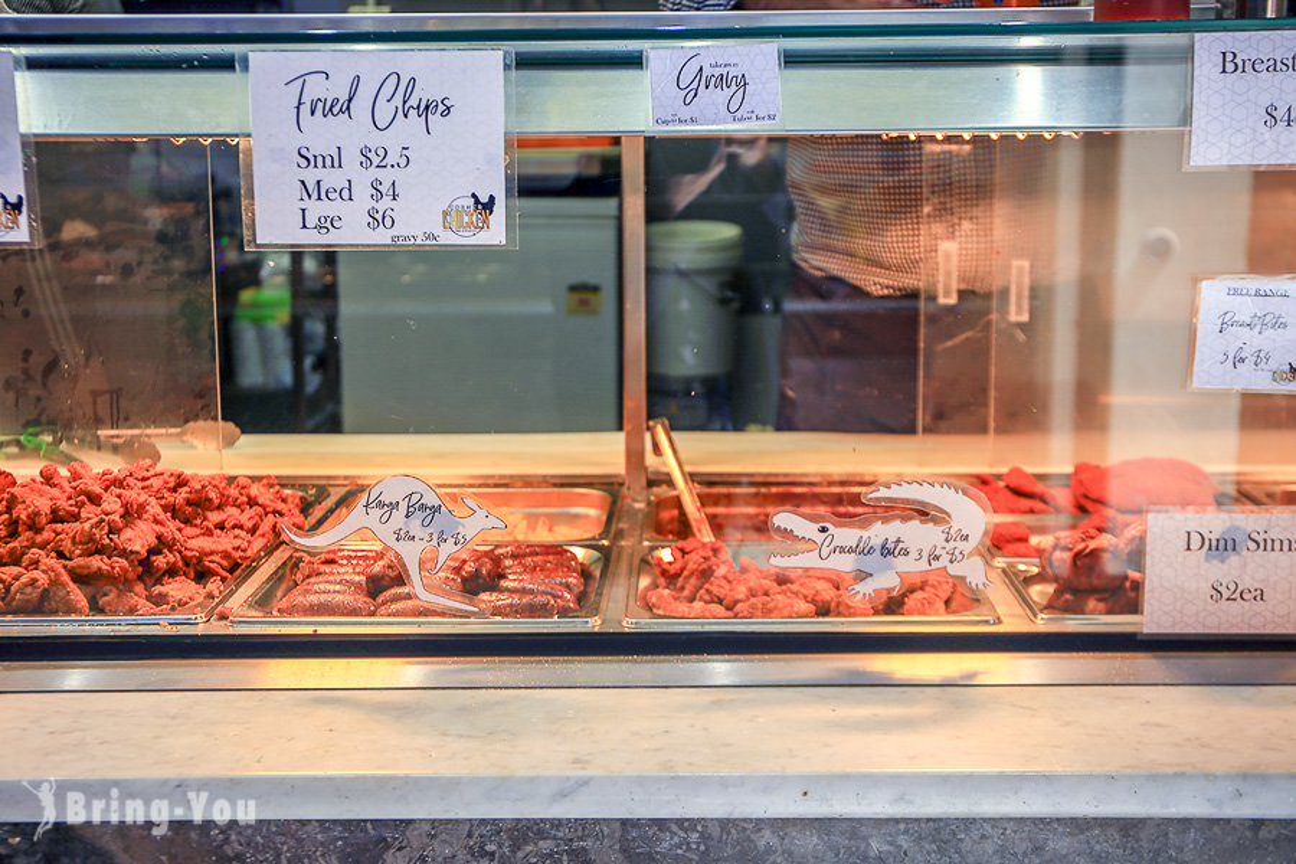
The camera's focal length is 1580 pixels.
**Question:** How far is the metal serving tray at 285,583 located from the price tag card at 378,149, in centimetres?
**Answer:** approximately 43.8 centimetres

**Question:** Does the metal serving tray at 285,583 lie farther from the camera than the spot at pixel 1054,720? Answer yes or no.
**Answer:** yes

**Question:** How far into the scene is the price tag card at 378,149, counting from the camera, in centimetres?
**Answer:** approximately 135.1 centimetres

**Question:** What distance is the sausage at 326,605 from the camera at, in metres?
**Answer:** approximately 1.440 metres

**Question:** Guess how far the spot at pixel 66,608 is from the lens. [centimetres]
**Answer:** approximately 143.0 centimetres

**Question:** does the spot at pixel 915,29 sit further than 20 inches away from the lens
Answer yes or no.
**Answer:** yes

